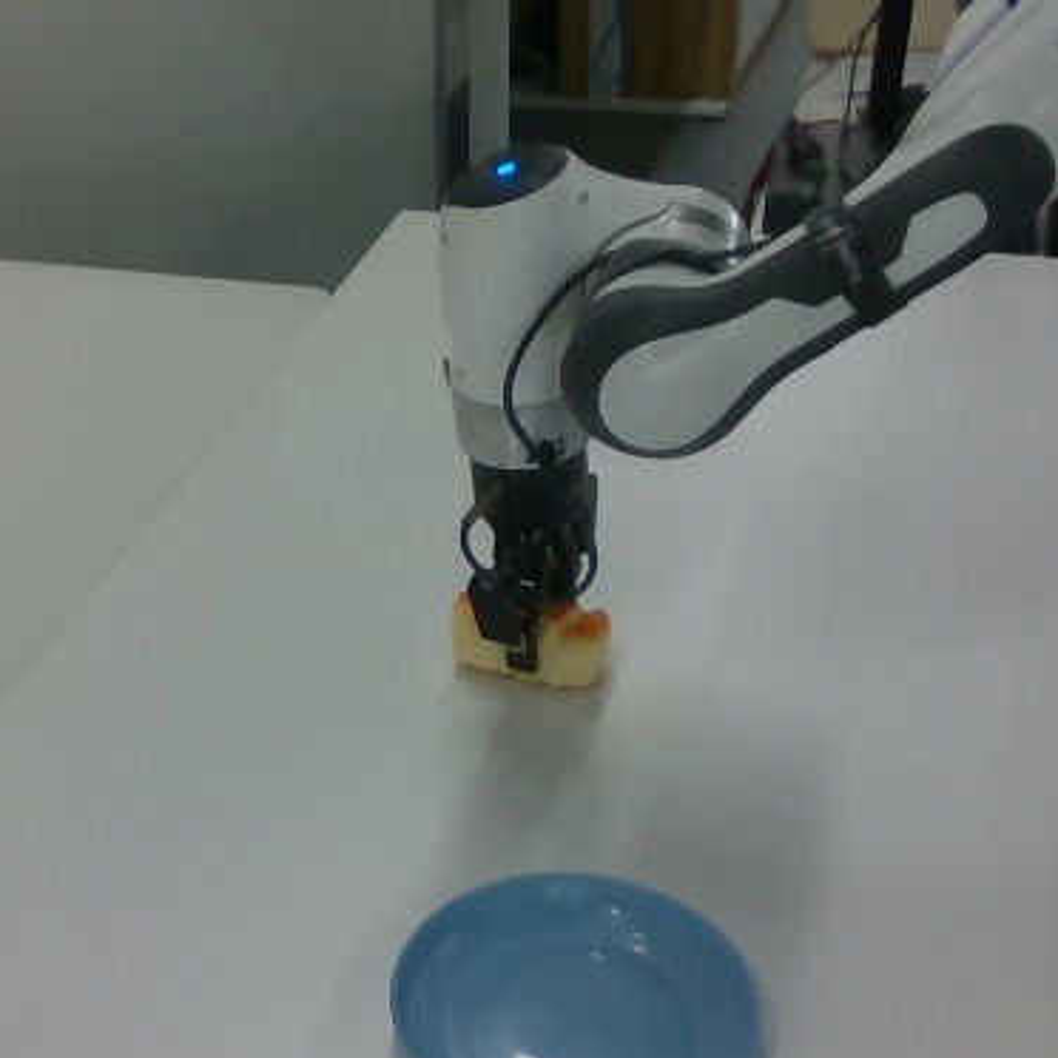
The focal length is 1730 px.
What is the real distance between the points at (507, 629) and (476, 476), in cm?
10.4
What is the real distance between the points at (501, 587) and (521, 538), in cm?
3.5
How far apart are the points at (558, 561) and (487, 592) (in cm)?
10.9
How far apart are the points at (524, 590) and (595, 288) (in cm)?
25.2
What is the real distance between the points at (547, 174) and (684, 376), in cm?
14.6
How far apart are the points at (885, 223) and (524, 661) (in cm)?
41.1
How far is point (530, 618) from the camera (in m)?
1.15
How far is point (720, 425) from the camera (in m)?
0.93
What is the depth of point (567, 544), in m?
1.16
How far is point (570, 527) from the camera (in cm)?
114.6
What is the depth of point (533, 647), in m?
1.17
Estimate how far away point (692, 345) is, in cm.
89.3
